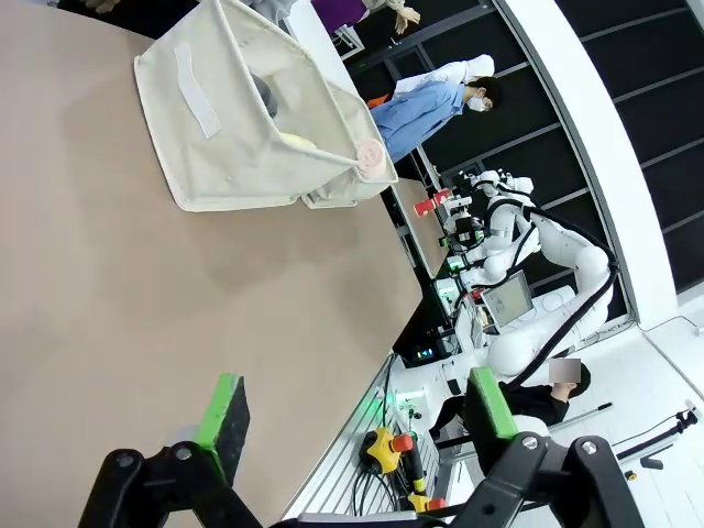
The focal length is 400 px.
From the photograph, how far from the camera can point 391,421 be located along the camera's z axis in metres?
0.968

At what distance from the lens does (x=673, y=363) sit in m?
2.589

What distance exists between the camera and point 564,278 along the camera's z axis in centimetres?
399.2

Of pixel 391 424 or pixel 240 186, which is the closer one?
pixel 240 186

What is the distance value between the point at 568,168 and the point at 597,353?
194.0 centimetres

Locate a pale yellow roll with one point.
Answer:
(293,141)

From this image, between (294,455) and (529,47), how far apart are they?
4.286 m

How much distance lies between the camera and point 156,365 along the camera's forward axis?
29.5 centimetres

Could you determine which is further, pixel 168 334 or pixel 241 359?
pixel 241 359

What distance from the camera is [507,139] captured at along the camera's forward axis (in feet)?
12.587

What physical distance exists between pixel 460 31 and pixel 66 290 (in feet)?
14.556

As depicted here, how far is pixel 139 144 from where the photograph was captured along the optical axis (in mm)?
362

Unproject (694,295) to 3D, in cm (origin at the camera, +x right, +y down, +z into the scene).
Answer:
(367.4, 27.0, 313.1)

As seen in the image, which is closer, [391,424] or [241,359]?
[241,359]

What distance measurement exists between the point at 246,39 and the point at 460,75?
251.9 centimetres

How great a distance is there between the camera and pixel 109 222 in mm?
299

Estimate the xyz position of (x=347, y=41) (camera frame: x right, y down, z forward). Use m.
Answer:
(-0.045, -2.350, 3.644)

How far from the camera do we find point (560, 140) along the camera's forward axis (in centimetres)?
363.4
